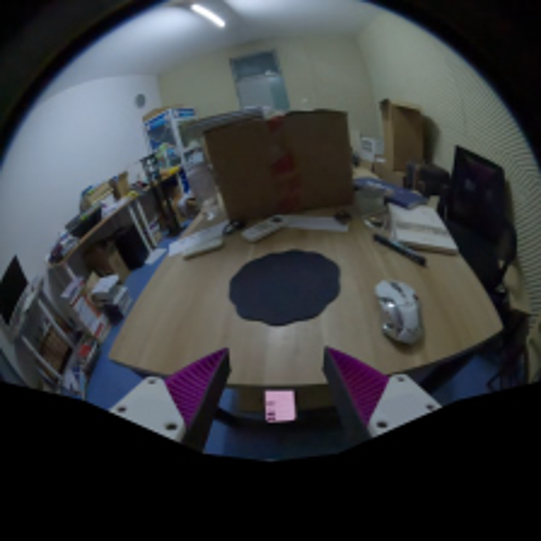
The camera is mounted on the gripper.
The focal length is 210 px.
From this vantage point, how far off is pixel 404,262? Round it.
About 15 inches from the camera.

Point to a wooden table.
194,303

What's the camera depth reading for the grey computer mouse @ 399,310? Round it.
Somewhere near 10 inches.

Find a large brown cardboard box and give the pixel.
276,165

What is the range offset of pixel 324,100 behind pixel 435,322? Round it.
Just about 94 inches.

